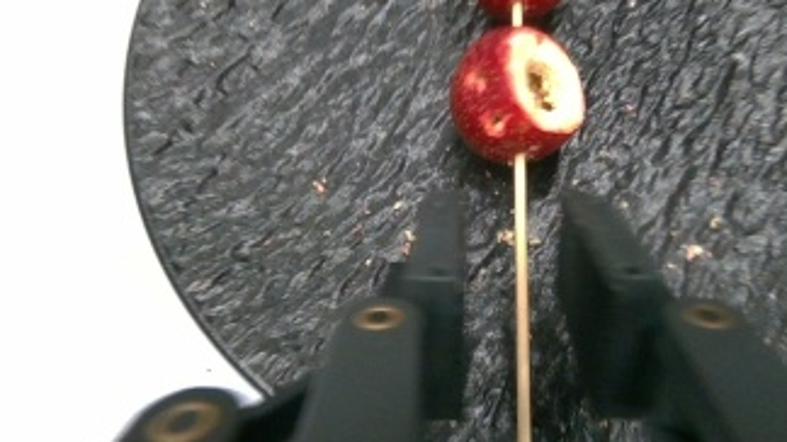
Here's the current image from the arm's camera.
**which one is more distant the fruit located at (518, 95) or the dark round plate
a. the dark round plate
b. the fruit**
a

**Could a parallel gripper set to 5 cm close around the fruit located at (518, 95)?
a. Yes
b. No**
a

